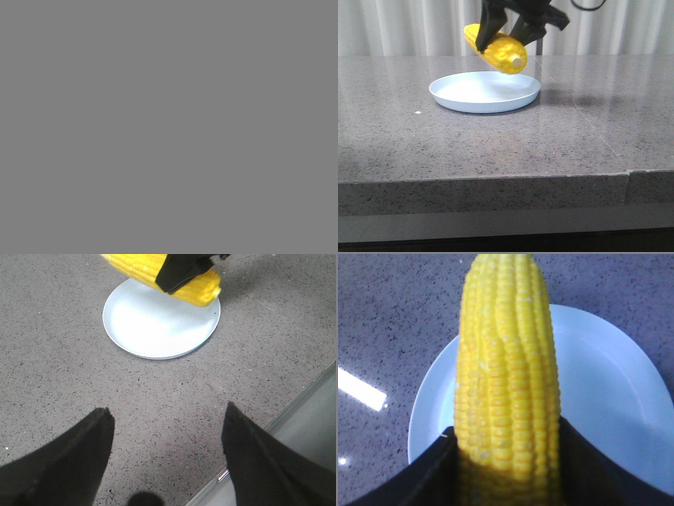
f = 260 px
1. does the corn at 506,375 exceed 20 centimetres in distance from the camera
No.
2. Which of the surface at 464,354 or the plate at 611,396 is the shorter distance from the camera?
The surface at 464,354.
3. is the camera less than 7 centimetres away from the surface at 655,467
No.
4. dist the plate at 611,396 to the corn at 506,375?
Roughly 11.9 centimetres.
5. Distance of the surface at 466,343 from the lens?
Roughly 10.5 centimetres.
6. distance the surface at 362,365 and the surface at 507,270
Roughly 21.7 centimetres.
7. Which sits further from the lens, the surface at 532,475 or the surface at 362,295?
The surface at 362,295.
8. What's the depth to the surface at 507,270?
Roughly 10.6 centimetres.
